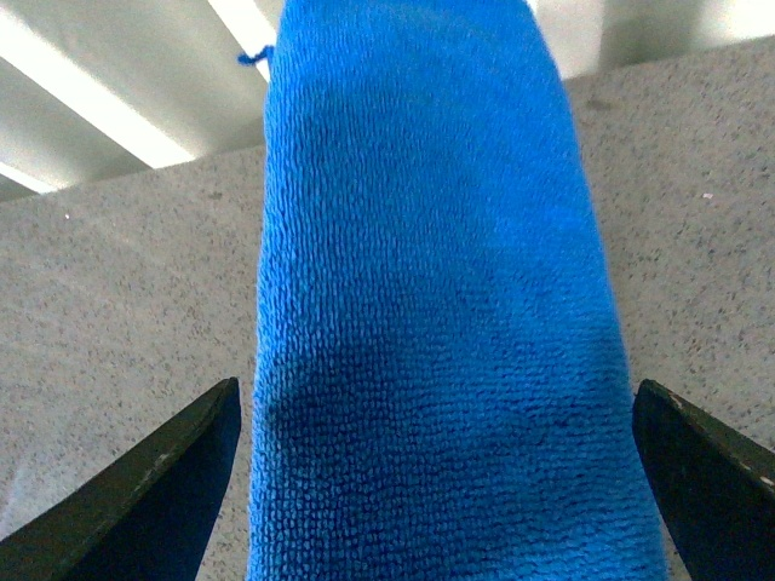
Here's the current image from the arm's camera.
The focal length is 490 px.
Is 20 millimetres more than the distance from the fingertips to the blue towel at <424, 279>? nope
